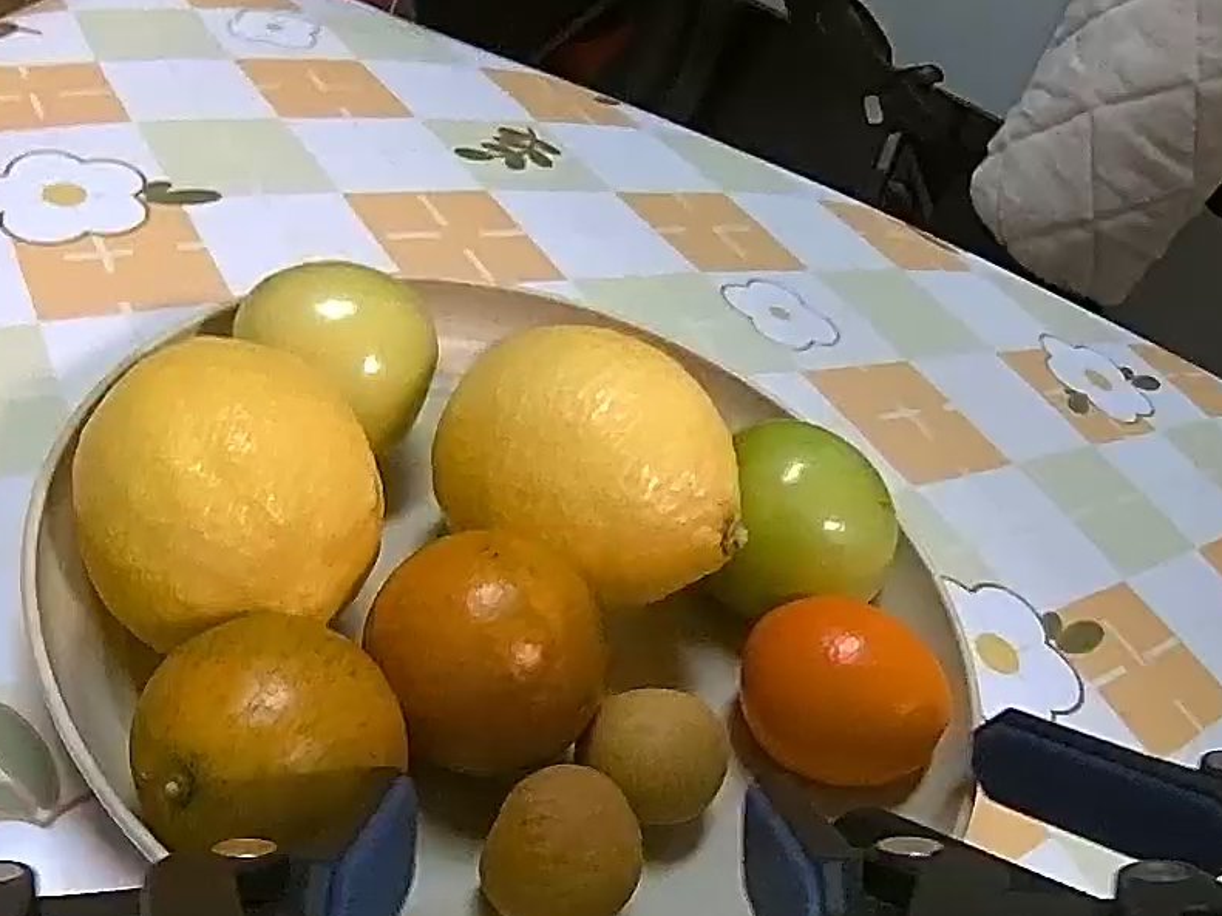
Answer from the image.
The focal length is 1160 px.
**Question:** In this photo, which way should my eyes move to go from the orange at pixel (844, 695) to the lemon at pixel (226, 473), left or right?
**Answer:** left

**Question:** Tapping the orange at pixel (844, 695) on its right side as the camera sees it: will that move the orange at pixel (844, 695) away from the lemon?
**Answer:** no

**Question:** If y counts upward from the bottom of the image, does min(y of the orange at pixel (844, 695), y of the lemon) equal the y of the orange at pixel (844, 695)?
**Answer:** yes

